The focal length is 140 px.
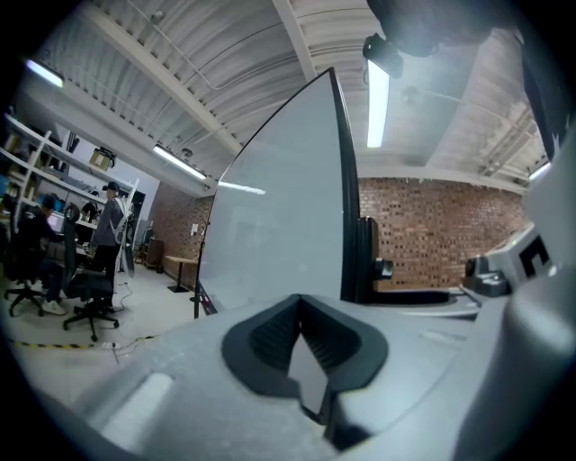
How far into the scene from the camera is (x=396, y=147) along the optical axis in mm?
1436

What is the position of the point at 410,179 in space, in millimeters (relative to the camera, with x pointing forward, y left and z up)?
(1486, -1682, 700)

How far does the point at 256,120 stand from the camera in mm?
1387

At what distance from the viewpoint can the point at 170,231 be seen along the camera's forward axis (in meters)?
2.940

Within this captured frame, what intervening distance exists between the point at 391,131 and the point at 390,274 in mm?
2053

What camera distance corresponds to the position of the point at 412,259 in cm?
128.6

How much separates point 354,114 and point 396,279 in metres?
1.949

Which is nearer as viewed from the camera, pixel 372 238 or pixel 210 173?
pixel 372 238

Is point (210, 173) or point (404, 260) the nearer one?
point (404, 260)

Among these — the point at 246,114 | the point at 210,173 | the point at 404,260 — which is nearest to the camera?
the point at 246,114

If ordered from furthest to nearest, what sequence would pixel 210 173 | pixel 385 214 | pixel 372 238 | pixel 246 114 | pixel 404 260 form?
pixel 210 173 > pixel 385 214 > pixel 404 260 > pixel 246 114 > pixel 372 238

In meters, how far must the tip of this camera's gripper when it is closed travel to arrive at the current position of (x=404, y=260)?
1.831

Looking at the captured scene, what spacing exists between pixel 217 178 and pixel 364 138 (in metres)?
2.911

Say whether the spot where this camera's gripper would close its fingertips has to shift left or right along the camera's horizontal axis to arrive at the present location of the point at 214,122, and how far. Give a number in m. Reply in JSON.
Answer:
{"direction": "left", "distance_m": 0.976}

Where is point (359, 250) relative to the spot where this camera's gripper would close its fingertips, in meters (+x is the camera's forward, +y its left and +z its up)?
(0.018, -0.061, 0.032)

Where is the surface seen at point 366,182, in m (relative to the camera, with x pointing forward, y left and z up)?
(1.689, -1.044, 0.651)

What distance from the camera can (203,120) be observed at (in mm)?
1177

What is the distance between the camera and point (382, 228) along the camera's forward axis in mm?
1499

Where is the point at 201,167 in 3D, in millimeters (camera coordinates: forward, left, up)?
(2335, 1834, 1251)

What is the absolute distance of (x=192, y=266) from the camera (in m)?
2.390

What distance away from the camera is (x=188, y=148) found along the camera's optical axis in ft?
5.081

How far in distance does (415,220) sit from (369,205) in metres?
0.637

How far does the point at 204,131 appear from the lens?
1500 mm

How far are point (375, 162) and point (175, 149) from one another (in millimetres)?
3372

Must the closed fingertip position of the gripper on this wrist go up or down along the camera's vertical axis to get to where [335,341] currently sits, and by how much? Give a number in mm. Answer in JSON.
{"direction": "down", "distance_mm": 25}

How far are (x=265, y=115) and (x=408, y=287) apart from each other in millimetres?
2623
